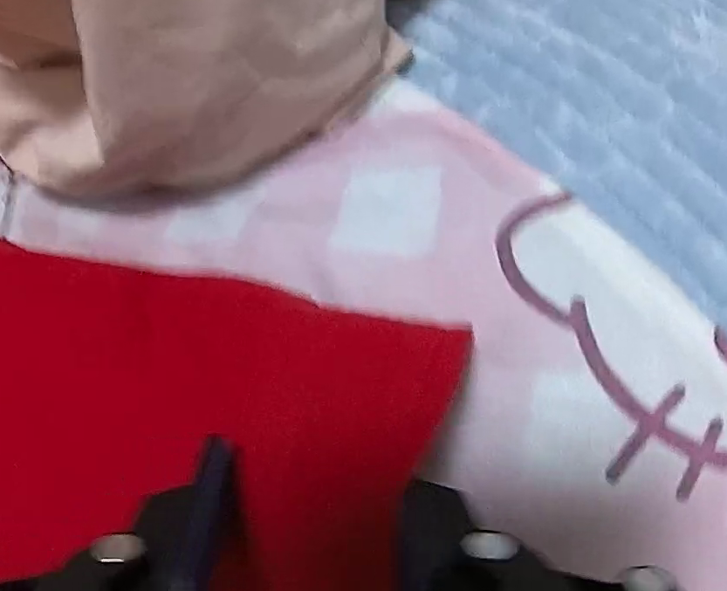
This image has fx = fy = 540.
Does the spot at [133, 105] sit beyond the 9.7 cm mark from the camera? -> Yes
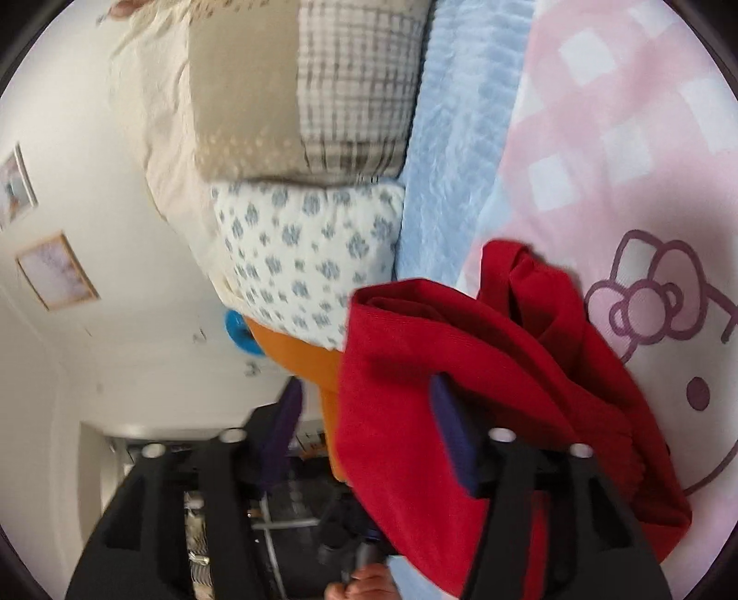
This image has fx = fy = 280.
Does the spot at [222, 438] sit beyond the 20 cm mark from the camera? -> No
